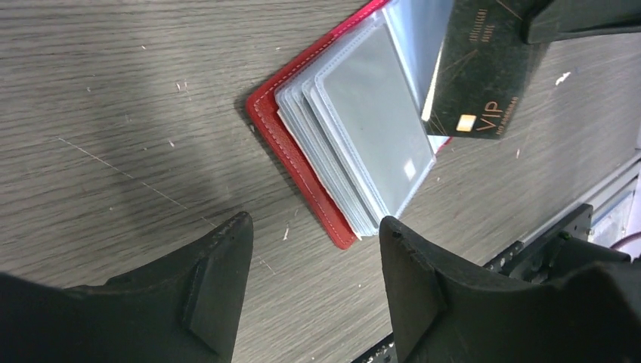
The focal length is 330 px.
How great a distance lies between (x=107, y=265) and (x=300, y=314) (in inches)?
4.13

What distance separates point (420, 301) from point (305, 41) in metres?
0.121

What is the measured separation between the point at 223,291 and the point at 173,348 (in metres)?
0.033

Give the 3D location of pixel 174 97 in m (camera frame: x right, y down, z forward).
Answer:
(-0.056, -0.033, 0.126)

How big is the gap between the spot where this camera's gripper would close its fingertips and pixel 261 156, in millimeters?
40

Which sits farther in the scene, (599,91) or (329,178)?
(599,91)

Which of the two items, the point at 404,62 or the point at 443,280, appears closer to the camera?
the point at 443,280

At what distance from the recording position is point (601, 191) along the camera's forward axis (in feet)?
1.466

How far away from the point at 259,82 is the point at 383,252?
91mm

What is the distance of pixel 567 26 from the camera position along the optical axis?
148 mm

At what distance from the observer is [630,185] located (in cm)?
51.6

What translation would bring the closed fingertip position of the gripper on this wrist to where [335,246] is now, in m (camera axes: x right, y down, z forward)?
(0.011, 0.019, 0.042)

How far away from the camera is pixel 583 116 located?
0.354 metres

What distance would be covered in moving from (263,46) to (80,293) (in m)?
0.123

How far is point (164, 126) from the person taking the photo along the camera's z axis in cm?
12.6

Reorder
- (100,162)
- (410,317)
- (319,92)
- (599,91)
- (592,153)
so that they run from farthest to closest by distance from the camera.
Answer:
(592,153), (599,91), (319,92), (100,162), (410,317)

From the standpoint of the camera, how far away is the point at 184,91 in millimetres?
128

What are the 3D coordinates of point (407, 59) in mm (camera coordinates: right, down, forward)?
(45, -65, 170)

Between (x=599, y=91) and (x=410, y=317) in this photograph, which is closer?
(x=410, y=317)

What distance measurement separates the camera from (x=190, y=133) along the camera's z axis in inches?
5.21

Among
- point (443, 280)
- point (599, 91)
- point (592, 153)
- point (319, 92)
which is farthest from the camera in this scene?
point (592, 153)

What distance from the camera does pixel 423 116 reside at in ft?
0.610

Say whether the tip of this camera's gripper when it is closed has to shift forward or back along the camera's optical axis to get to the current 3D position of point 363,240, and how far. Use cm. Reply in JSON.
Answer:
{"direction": "forward", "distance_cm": 5.5}

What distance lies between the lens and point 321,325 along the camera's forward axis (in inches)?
7.93

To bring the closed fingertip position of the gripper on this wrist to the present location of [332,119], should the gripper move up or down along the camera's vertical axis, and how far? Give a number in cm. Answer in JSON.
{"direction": "up", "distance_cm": 4.6}

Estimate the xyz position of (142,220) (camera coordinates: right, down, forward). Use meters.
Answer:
(-0.071, 0.015, 0.130)
